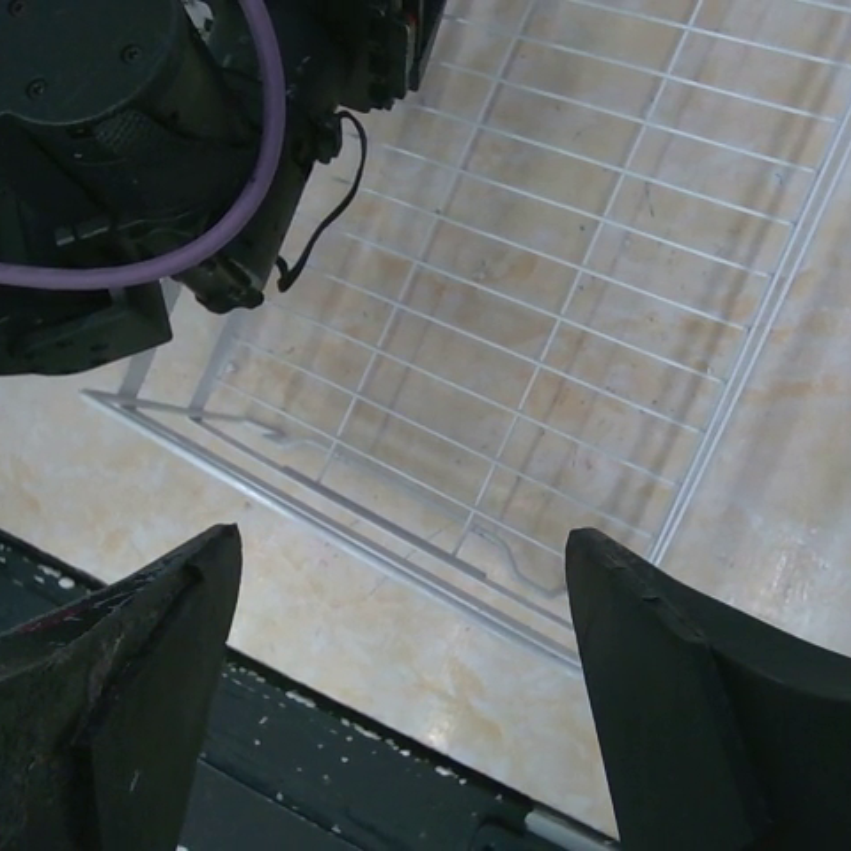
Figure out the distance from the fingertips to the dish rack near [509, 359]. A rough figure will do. 263 millimeters
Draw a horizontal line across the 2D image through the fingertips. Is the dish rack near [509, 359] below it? no
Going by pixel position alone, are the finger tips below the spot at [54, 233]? yes
